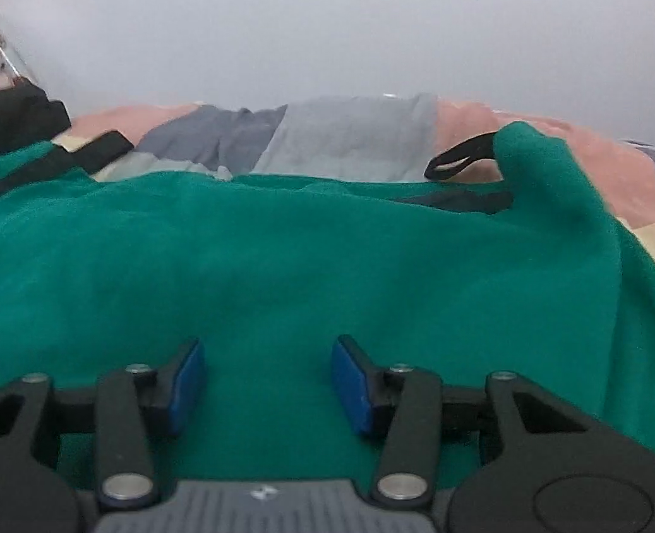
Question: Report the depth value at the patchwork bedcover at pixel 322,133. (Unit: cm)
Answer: 44.6 centimetres

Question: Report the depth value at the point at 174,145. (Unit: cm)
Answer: 46.2 centimetres

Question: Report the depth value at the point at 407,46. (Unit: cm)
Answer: 140.9 centimetres

